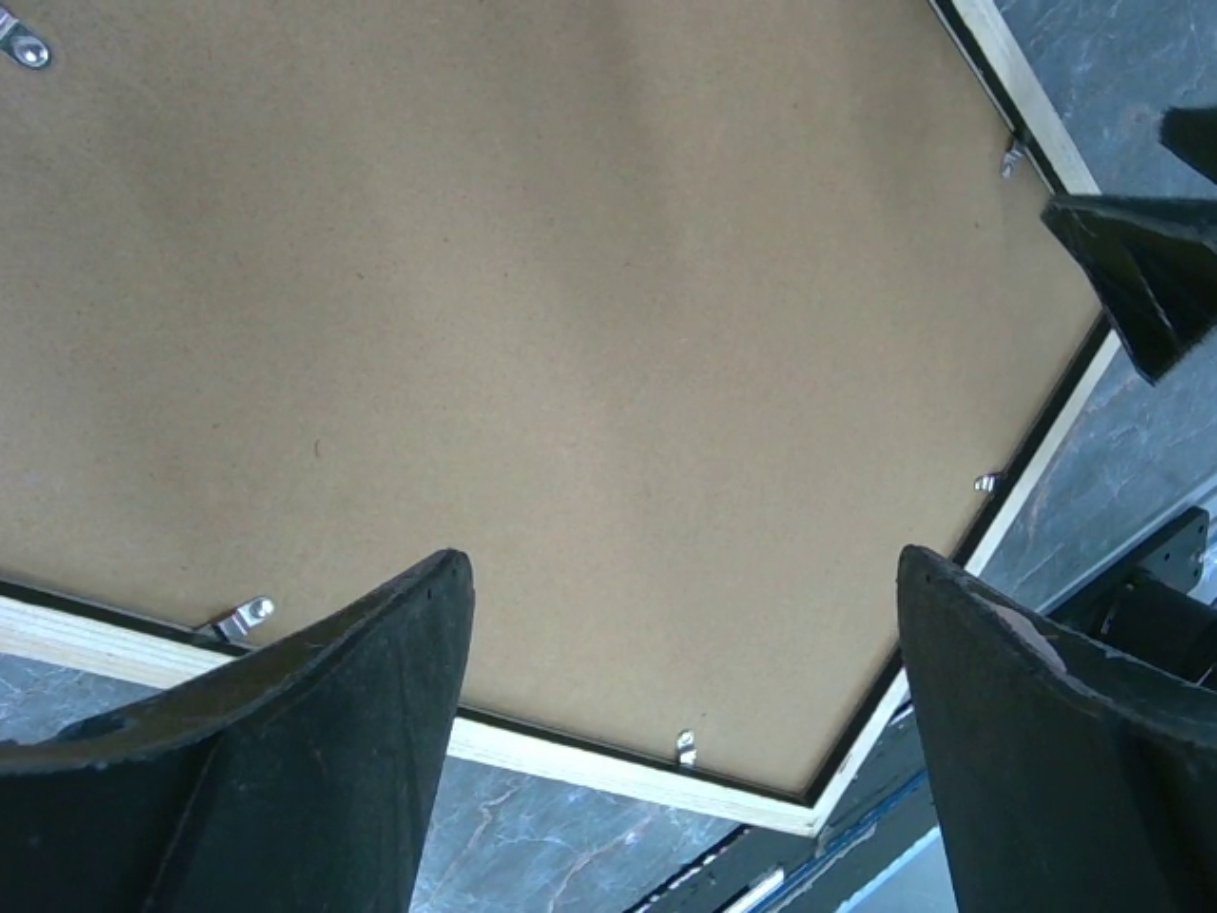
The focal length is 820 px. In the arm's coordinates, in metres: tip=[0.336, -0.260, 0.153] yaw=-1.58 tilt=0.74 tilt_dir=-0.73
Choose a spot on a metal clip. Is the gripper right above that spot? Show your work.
Metal clip: pixel (10, 42)
Spot straight below the gripper: (455, 388)
Error right in the image ≈ -0.092 m
Error up in the image ≈ 0.094 m
Image right, in the arm's axes = (cos(yaw), sin(yaw)) = (cos(-1.58), sin(-1.58)) = (-0.009, -1.000)
Image up, in the arm's axes = (-sin(yaw), cos(yaw)) = (1.000, -0.009)
Move = error right · image right + error up · image up = -0.092 · (-0.009, -1.000) + 0.094 · (1.000, -0.009) = (0.095, 0.091) m
New position = tip + move = (0.336, -0.260) + (0.095, 0.091) = (0.431, -0.169) m
Length of the move = √(0.095² + 0.091²) = 0.132 m
Lined up (within 0.02 m)? 0.132 ≥ 0.02, so no
